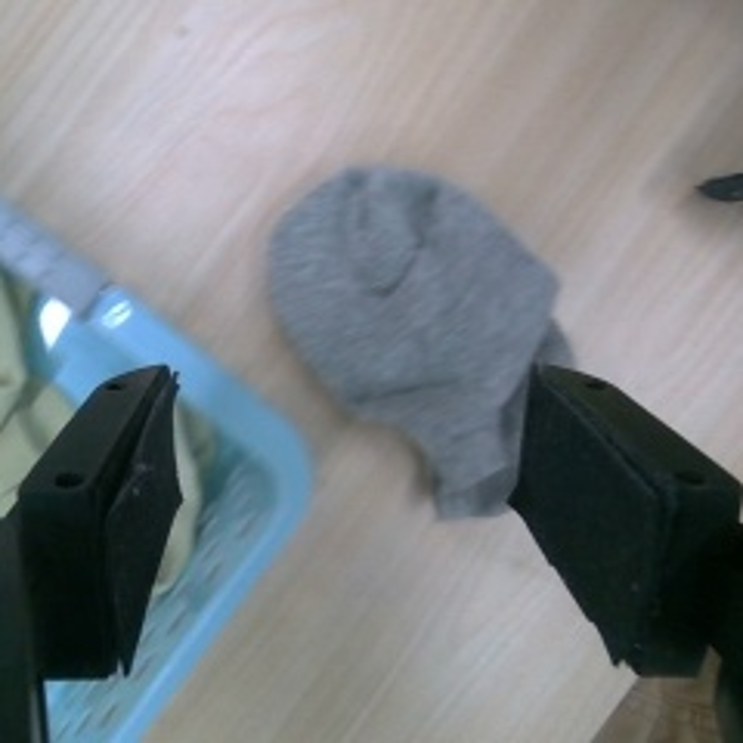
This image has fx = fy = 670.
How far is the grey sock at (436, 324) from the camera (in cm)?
21.9
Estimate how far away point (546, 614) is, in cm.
25.7
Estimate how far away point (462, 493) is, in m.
0.232
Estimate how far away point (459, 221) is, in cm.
20.9
